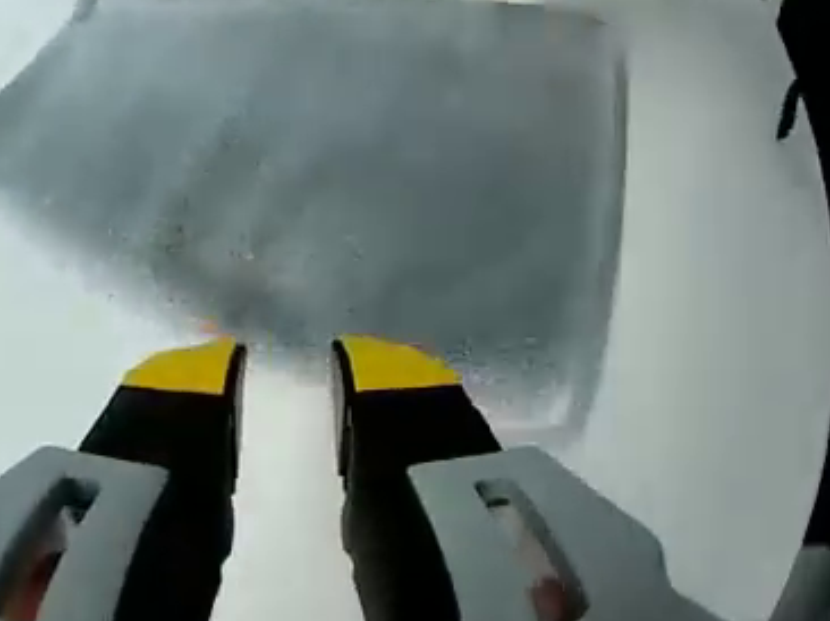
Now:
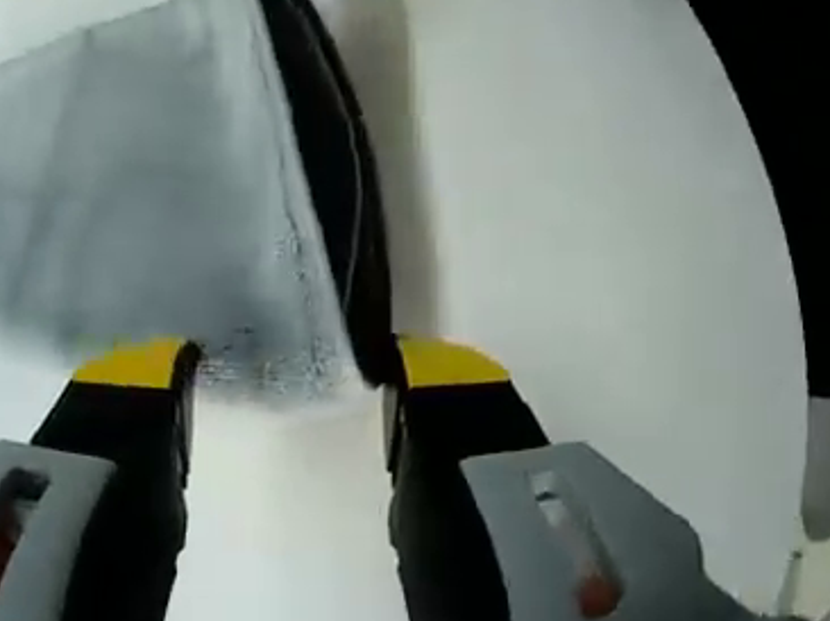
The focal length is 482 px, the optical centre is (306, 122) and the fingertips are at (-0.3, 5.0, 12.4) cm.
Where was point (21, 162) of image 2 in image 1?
[179, 95]
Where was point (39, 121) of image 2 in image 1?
[218, 66]
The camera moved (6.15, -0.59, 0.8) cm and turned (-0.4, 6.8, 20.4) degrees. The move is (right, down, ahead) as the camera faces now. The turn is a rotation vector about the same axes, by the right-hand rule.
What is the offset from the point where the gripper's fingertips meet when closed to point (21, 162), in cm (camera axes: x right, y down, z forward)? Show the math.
Match in image 1: (179, 95)
Lens distortion: too large to triangulate
Depth by eye ≈ 21.4 cm
Right of the camera ≈ -14.5 cm
Down from the camera ≈ 2.0 cm
Offset = (right, down, depth) − fingertips = (-14.5, 2.0, 21.4) − (-0.3, 5.0, 12.4) = (-14.2, -3.0, 9.0) cm
Between the fingers? no
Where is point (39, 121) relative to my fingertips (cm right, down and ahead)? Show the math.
Match in image 1: (218, 66)
Lens distortion: too large to triangulate
Depth by eye ≈ 22.6 cm
Right of the camera ≈ -14.1 cm
Down from the camera ≈ -0.1 cm
Offset = (right, down, depth) − fingertips = (-14.1, -0.1, 22.6) − (-0.3, 5.0, 12.4) = (-13.8, -5.1, 10.2) cm
Between the fingers? no
